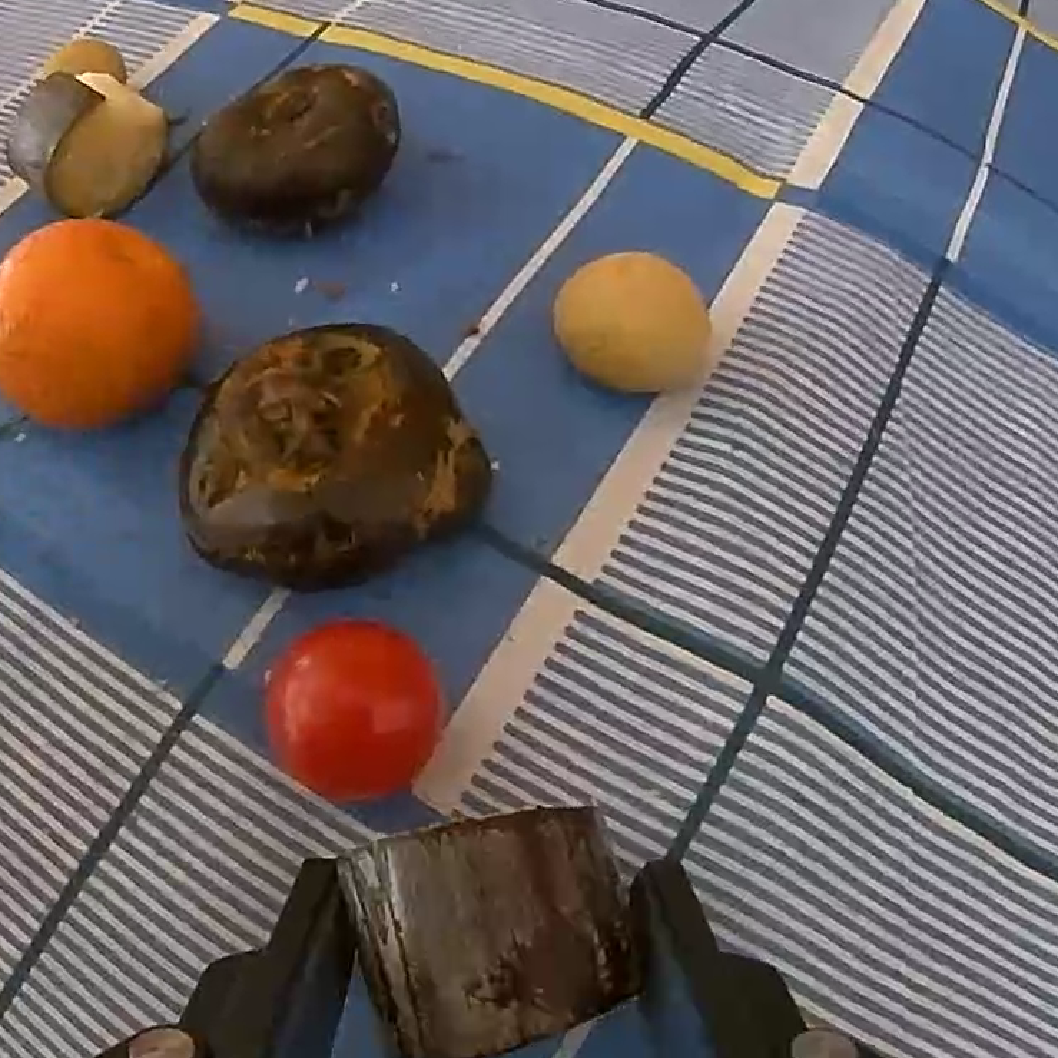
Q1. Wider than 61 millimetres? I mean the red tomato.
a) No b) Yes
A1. a

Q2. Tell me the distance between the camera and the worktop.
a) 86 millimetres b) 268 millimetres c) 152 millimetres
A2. c

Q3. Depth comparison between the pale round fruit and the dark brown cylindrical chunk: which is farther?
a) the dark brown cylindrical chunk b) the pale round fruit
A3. b

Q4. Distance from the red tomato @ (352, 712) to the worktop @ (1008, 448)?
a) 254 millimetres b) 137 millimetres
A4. b

